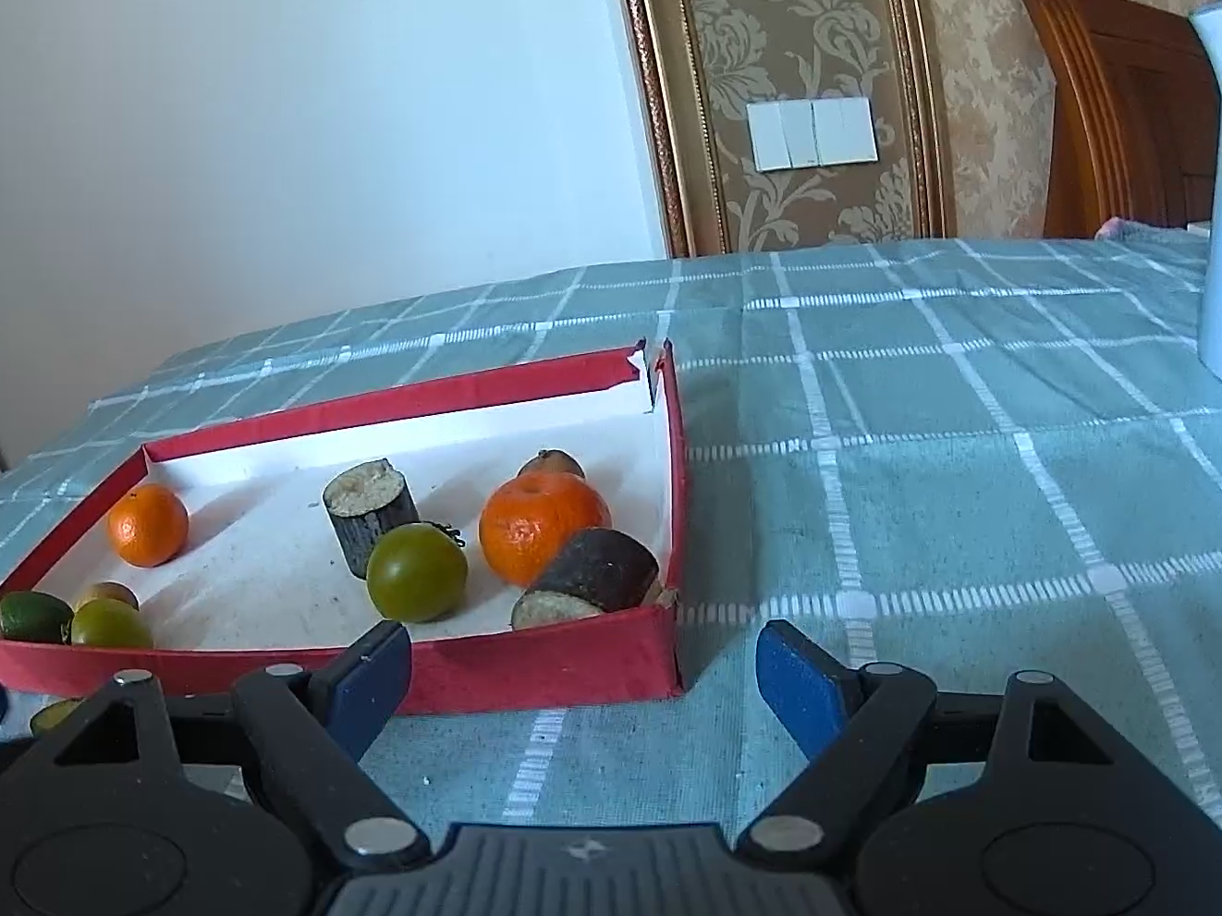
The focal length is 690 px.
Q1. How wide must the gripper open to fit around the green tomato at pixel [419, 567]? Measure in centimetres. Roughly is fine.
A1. Roughly 3cm

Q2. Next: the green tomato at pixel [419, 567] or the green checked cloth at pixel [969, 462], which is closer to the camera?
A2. The green tomato

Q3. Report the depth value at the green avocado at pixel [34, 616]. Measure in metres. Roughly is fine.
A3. Roughly 0.23m

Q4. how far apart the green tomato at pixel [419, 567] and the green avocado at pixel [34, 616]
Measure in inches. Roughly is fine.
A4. Roughly 8in

